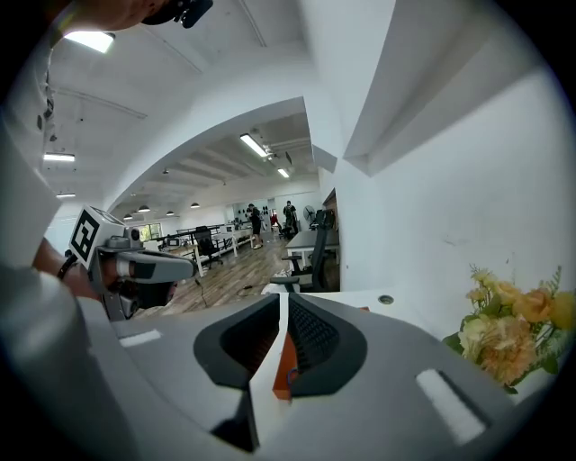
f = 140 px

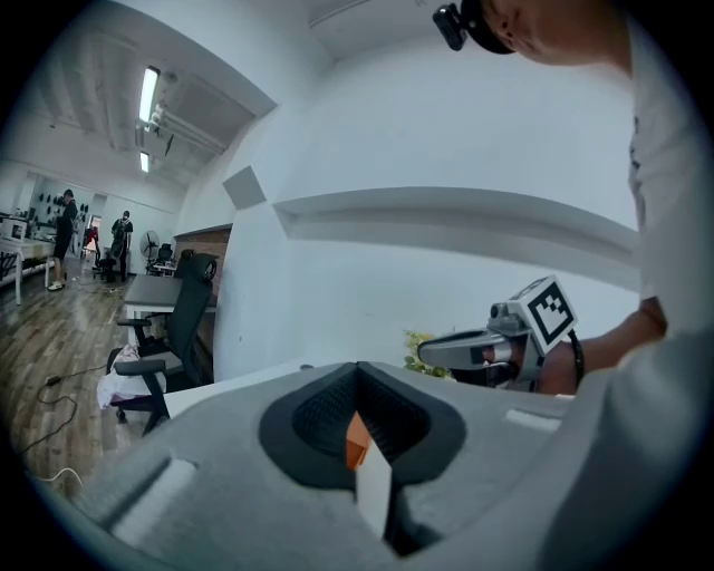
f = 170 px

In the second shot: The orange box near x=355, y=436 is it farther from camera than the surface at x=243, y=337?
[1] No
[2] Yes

1

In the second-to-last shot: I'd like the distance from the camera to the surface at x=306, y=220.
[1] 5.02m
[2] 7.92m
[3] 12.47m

1

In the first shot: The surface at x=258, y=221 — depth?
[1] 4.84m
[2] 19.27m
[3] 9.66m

1

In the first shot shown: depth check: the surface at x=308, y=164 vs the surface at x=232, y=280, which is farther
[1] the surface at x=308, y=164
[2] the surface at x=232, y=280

1

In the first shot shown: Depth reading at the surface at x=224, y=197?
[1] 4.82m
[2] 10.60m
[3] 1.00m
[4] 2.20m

1

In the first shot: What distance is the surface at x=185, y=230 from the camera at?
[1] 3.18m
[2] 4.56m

2

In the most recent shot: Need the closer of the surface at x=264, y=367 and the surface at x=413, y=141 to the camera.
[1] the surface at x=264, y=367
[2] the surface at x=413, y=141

2

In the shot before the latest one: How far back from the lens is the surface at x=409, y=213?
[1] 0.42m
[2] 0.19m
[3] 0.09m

1

